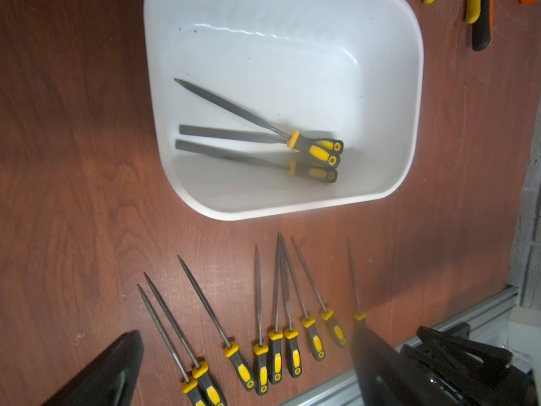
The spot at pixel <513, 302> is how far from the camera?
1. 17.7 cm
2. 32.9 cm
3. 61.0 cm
3.
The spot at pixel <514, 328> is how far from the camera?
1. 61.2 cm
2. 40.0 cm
1.
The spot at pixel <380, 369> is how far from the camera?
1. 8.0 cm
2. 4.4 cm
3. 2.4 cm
1.
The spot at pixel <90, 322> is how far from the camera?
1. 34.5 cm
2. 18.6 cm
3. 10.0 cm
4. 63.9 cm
2.
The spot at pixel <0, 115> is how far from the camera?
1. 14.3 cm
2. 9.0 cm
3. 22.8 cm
1.
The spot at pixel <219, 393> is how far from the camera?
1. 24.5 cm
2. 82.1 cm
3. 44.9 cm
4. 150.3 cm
1.
